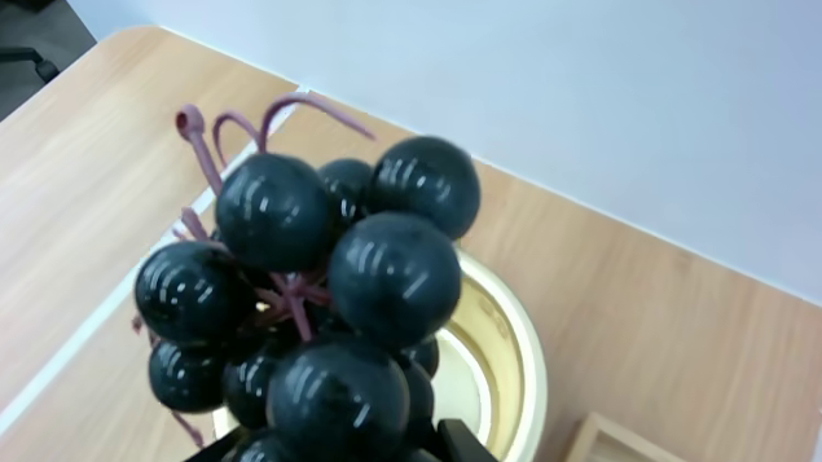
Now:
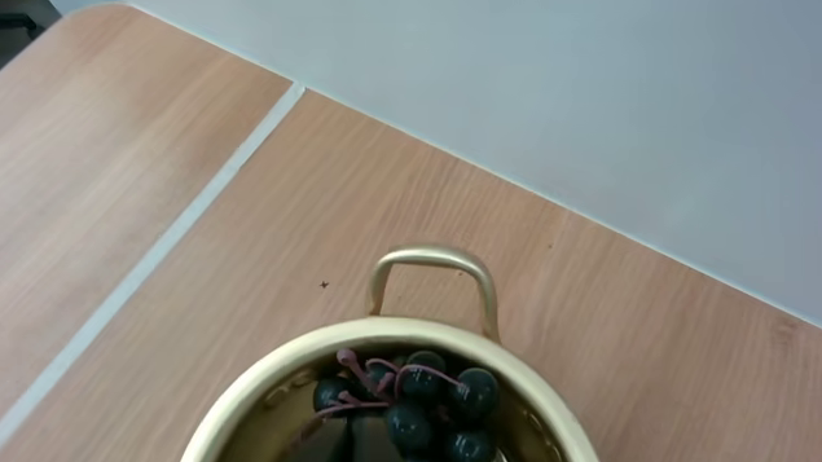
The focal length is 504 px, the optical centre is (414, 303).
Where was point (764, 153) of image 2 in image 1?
[642, 114]
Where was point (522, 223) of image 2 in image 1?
[482, 188]
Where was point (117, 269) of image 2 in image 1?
[156, 229]
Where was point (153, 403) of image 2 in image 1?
hidden
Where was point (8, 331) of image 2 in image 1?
[67, 278]
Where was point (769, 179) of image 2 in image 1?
[650, 134]
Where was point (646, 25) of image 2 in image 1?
[553, 25]
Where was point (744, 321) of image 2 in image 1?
[654, 255]
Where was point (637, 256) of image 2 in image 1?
[572, 211]
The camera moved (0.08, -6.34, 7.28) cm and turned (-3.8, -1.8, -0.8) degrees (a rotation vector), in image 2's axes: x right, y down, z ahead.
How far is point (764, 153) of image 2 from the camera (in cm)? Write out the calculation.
In image 1: (642, 114)
Lens distortion: small
Without the rotation = (642, 114) rotated by (3.8, 1.8, 0.8) degrees = (671, 75)
Shift in x = 671 - 764 = -93 px
Pixels from centre = 671 - 414 = 257 px
Depth = (focal length * move right - pixels from centre * move ahead) / shift = (504 * 0.08 - 257 * 7.28) / (-93) = (40.32 - 1870.96) / (-93) = -1830.64 / (-93) = 19.7 cm
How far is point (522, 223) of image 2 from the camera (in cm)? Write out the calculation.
In image 1: (482, 188)
Lens distortion: small
Without the rotation = (482, 188) rotated by (3.8, 1.8, 0.8) degrees = (501, 153)
Shift in y = 153 - 223 = -70 px
Pixels from centre = 153 - 303 = -150 px
Depth = (focal length * move down - pixels from centre * move ahead) / shift = (504 * (-6.34) - (-150) * 7.28) / (-70) = (-3195.36 - (-1092)) / (-70) = -2103.36 / (-70) = 30.0 cm
